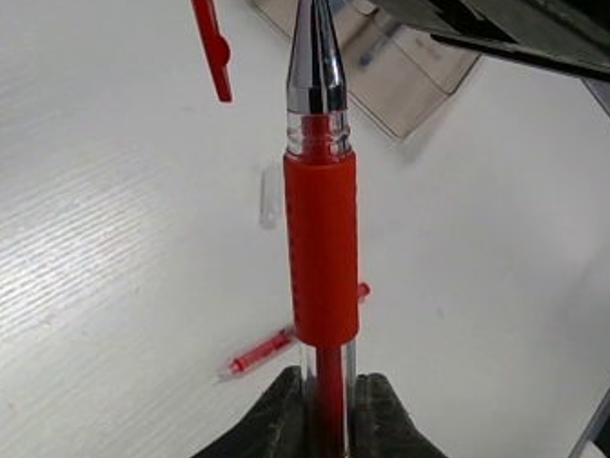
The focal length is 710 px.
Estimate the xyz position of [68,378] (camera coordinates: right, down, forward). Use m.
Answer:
(-0.115, 0.073, 0.348)

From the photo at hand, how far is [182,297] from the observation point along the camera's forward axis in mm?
398

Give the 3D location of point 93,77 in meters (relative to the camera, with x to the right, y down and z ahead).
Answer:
(-0.123, -0.088, 0.439)

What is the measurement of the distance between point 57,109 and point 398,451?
0.37 metres

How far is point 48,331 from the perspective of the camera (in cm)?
35.5

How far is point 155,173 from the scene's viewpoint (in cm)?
42.8

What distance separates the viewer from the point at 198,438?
1.193 feet

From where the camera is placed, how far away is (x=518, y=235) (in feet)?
1.85

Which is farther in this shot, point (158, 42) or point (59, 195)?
point (158, 42)

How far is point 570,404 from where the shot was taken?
19.91 inches

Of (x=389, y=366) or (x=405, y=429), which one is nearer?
(x=405, y=429)

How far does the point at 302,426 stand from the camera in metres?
0.11

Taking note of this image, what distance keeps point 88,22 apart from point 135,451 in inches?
10.31

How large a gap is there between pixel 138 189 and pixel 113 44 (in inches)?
3.98

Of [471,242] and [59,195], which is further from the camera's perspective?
[471,242]

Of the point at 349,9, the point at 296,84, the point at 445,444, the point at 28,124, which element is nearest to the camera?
the point at 296,84

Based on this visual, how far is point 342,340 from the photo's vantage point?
112 mm

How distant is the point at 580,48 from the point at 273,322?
0.32 meters

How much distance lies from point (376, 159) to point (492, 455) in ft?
0.74

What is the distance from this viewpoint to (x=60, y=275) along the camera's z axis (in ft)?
1.22

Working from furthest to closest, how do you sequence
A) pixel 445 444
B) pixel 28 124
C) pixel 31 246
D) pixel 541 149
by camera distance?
1. pixel 541 149
2. pixel 445 444
3. pixel 28 124
4. pixel 31 246

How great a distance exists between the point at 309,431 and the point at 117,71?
37.6 centimetres

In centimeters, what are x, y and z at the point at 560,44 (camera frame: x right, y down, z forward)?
(4.4, -3.2, 12.4)
